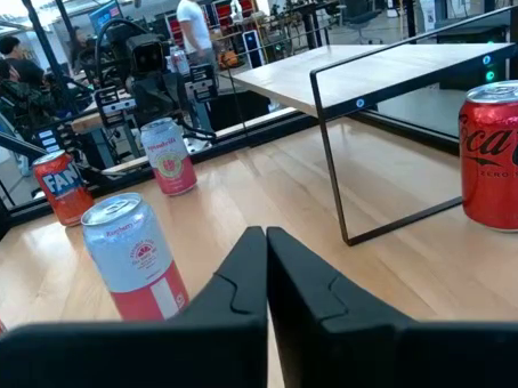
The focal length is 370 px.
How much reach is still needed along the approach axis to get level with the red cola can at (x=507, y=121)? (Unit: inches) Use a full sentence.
Ignoring sideways offset, the red cola can at (x=507, y=121) is ahead of the fingertips along the tool axis by 7.3 inches.
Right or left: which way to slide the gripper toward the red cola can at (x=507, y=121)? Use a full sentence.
The lateral correction needed for the red cola can at (x=507, y=121) is to the right.
